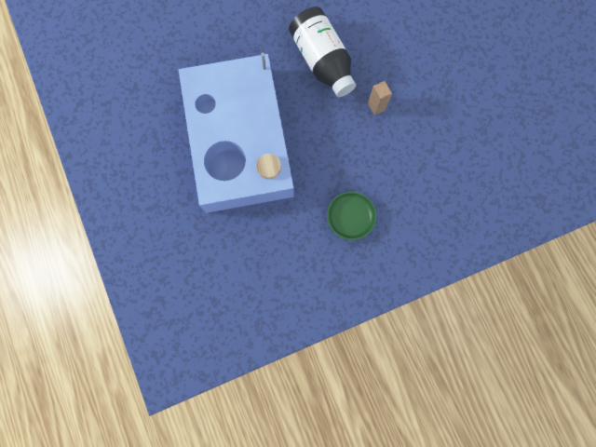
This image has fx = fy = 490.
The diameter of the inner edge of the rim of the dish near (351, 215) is 2.4 in.
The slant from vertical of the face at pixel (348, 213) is 90 deg.
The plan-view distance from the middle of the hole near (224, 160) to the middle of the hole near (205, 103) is 3.3 in.
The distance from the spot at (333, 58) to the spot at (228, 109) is 6.1 in.
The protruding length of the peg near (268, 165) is 0.4 in.
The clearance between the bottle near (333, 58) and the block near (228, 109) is 1.9 in.
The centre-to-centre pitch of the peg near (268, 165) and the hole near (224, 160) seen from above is 2.3 in.
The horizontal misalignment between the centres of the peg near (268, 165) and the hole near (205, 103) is 4.8 in.
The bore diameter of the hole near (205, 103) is 1.1 in.
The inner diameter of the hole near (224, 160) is 2.1 in.
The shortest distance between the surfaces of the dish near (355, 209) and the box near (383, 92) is 4.7 in.
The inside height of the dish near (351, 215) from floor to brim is 0.4 in.
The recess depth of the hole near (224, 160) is 1.5 in.
